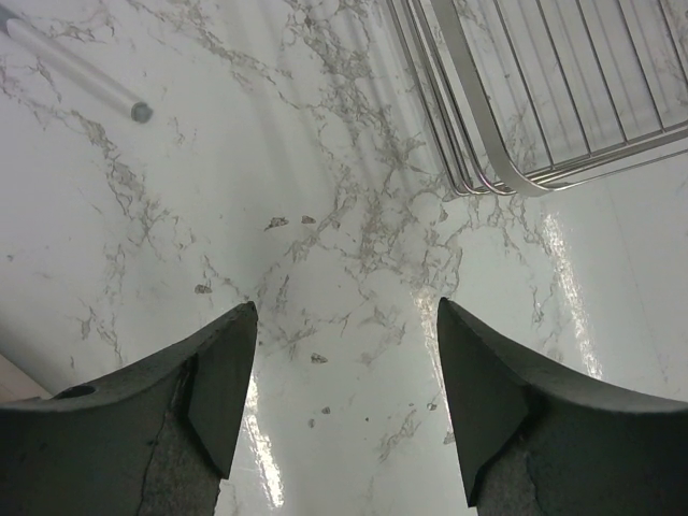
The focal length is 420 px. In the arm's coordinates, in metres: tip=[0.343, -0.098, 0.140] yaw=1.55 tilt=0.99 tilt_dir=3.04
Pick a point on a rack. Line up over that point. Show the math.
Rack: at (548, 96)
Spot straight below the gripper: (325, 309)
Error right in the image ~ 0.162 m
Error up in the image ~ 0.152 m
Image right, in the arm's axes = (cos(yaw), sin(yaw)) = (cos(1.55), sin(1.55)) = (0.021, 1.000)
Image up, in the arm's axes = (-sin(yaw), cos(yaw)) = (-1.000, 0.021)
Move = error right * image right + error up * image up = 0.162 * (0.021, 1.000) + 0.152 * (-1.000, 0.021) = (-0.149, 0.165) m
Goal = tip + move = (0.343, -0.098) + (-0.149, 0.165) = (0.194, 0.067) m
Distance to move = sqrt((-0.149)**2 + 0.165**2) = 0.222 m
Lined up before the move (within 0.02 m)? 0.222 >= 0.02, so no
